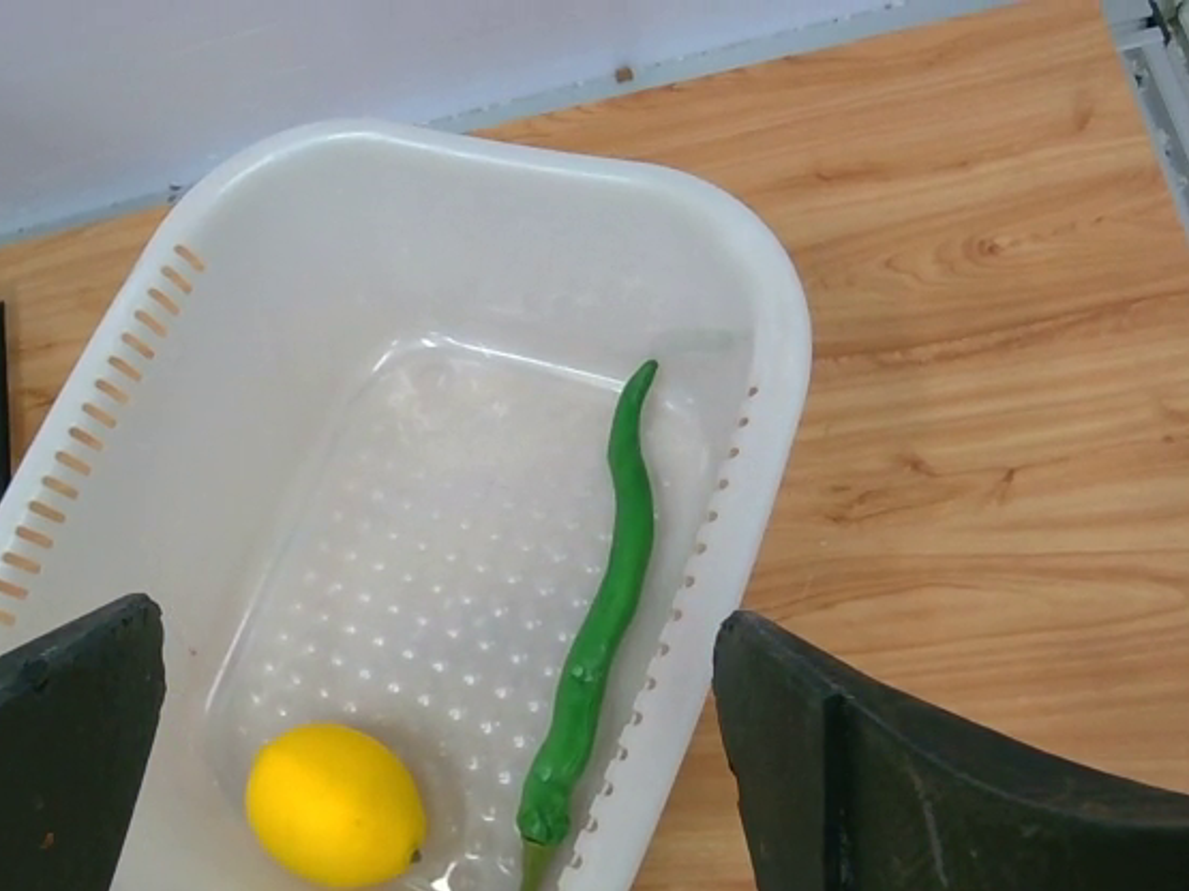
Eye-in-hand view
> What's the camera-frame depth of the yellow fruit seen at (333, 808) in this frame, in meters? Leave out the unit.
0.391
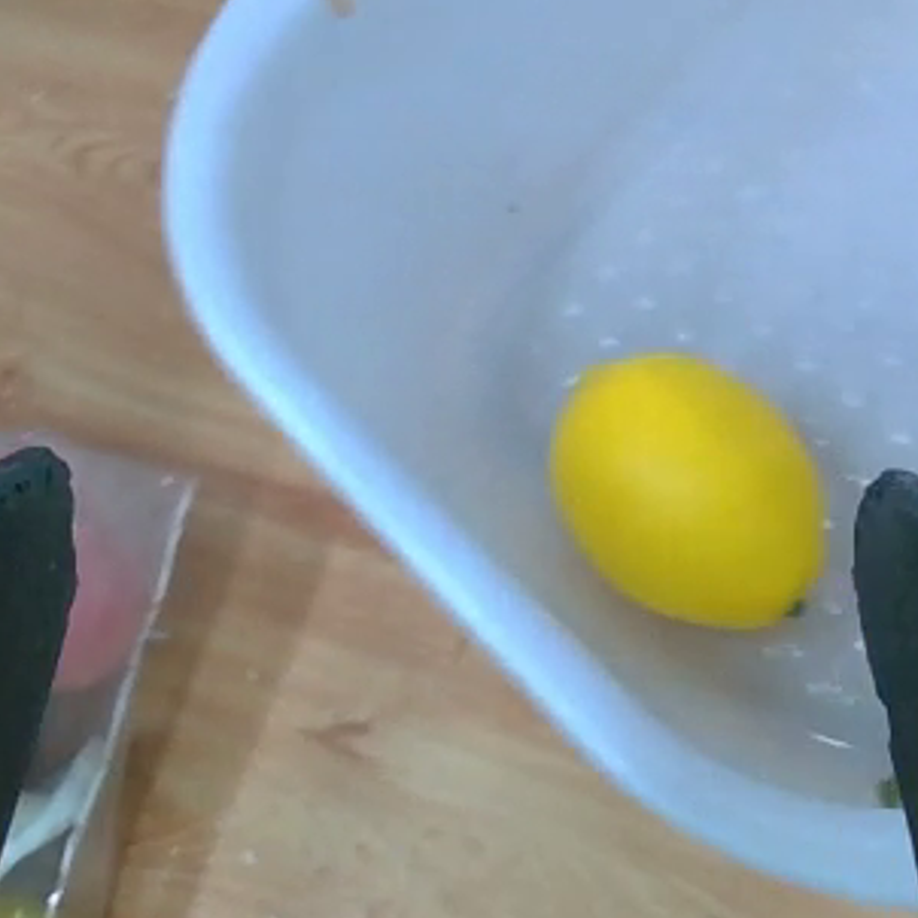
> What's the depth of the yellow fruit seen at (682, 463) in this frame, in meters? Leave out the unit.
0.345
